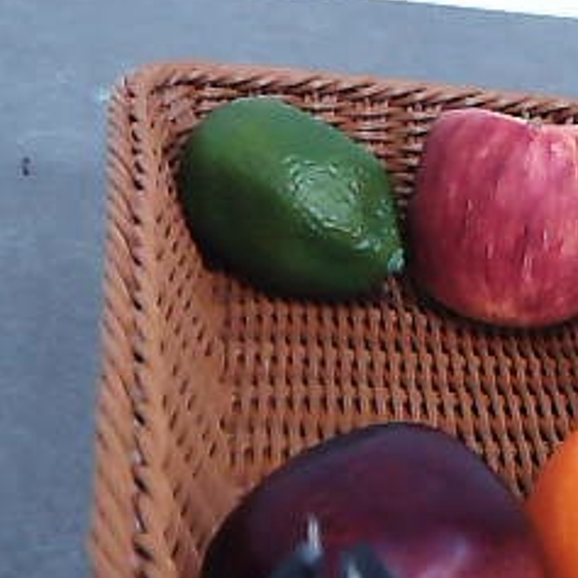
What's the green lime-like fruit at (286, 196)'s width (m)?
Around 0.057 m, I'd say.
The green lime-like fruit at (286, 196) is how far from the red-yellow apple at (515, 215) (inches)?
2.8 in or so.
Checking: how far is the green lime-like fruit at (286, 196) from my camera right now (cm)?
Looks like 34.8 cm.
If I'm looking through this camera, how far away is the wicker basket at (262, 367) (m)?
It's about 0.339 m away.
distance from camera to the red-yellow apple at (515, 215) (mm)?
340 mm from the camera.
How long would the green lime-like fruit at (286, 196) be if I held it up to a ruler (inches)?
Best guess, 3.2 in.
